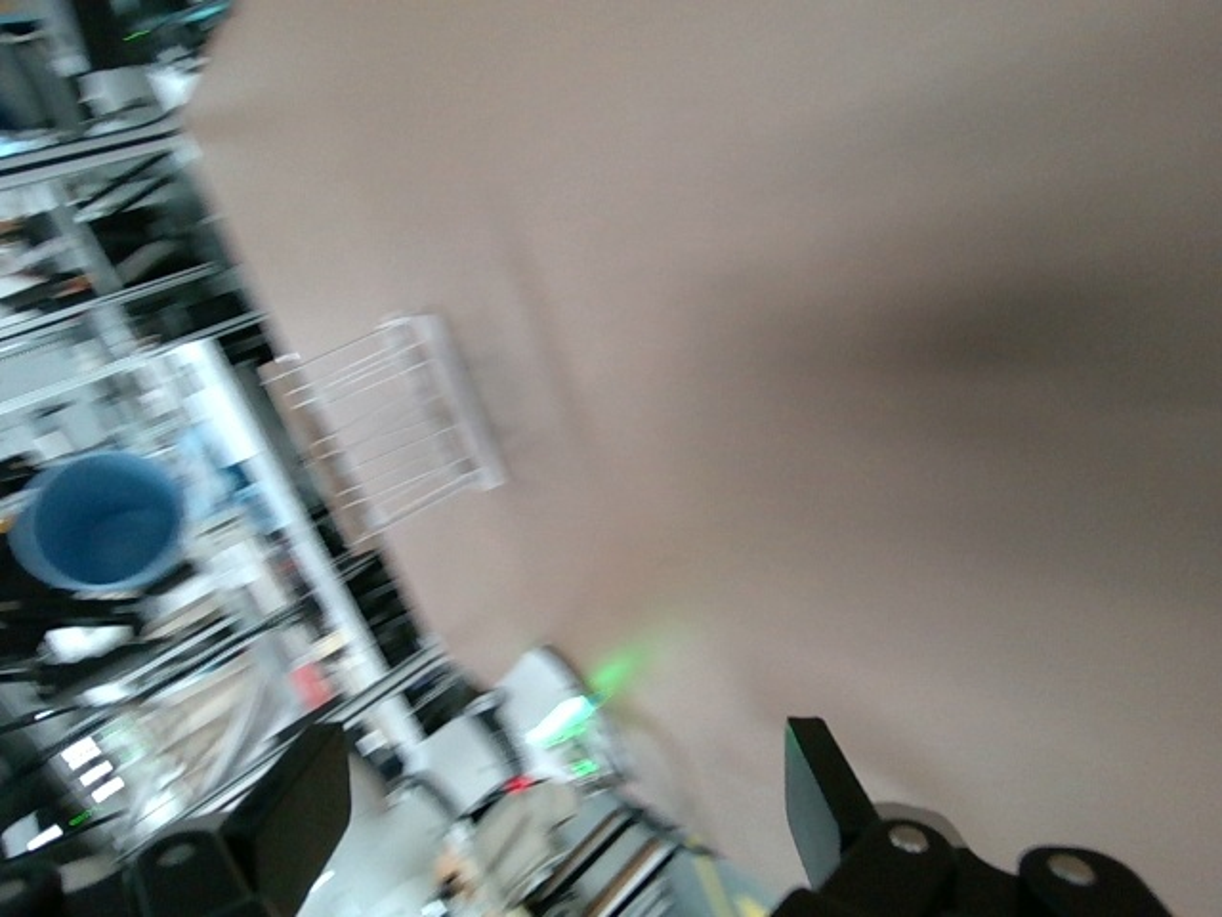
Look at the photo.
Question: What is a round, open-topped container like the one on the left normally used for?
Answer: Holding or carrying things

Question: What's the actual width across the rack located at <384, 426>? No need to be exact. Spell it out.
Answer: twenty-two centimetres

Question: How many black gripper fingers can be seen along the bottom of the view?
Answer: There are two black gripper fingers.

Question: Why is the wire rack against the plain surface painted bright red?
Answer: It isn't red; it's white.

Question: Camera-to-rack located at <384, 426> range? No need to be exact. Spell it out.
Answer: ninety-six centimetres

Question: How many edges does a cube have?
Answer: A cube has twelve edges.

